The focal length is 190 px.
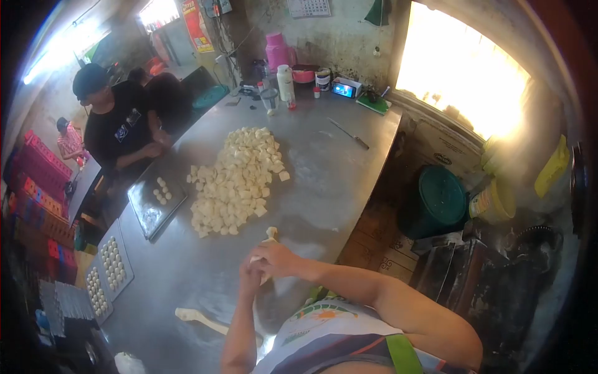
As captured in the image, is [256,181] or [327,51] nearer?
[256,181]

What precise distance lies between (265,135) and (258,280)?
0.662 meters

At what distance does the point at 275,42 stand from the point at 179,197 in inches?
42.31

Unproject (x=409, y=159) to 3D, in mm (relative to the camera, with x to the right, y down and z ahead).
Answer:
(826, -216, 1168)

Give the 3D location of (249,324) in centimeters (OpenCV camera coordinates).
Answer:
(-12.1, 37.0, 42.0)

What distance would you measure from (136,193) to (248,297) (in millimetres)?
966

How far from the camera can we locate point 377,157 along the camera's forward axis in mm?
860

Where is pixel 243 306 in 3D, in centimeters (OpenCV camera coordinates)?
(-13.9, 32.3, 44.8)

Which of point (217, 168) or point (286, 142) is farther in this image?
point (286, 142)

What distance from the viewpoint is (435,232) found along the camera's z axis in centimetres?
113.8

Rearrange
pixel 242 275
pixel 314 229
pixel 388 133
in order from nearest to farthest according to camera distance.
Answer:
pixel 242 275 < pixel 314 229 < pixel 388 133

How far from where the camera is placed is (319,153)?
0.894m

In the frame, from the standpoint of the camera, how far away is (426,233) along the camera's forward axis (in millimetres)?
1190

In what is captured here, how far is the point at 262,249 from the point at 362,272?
10.34 inches

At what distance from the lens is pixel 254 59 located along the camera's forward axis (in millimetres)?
1222

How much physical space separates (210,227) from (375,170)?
78.7 centimetres

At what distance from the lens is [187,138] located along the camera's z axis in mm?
1050

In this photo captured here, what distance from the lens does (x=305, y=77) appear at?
108.9 cm

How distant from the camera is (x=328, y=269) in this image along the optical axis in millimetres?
432

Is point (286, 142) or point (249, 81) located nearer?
point (286, 142)

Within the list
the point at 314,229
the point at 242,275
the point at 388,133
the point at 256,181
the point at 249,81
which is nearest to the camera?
the point at 242,275

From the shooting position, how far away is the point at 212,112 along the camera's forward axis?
1.154 m

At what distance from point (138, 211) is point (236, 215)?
2.146 ft
